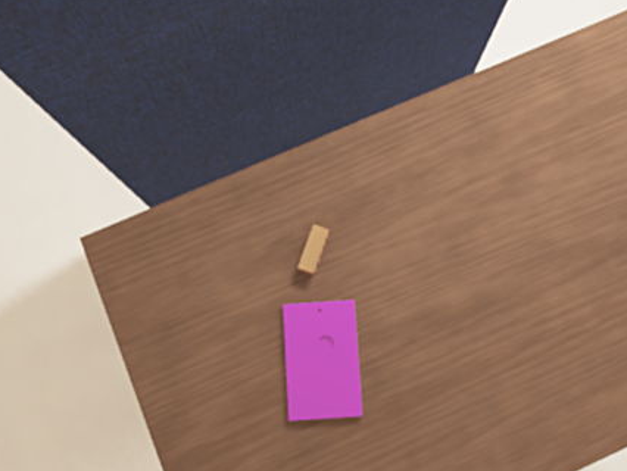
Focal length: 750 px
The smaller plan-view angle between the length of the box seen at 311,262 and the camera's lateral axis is 70°.
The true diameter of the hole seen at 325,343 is 21 mm.
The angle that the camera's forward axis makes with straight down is 11°.
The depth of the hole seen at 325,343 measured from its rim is 3 mm.
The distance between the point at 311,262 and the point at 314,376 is 141 mm.
